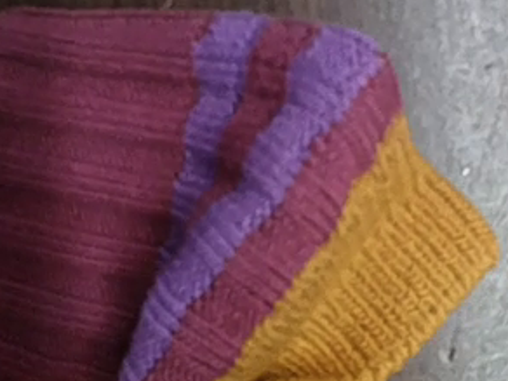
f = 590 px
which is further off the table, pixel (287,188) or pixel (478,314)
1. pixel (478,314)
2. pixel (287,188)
2.
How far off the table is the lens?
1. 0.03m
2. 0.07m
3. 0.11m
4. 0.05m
3.
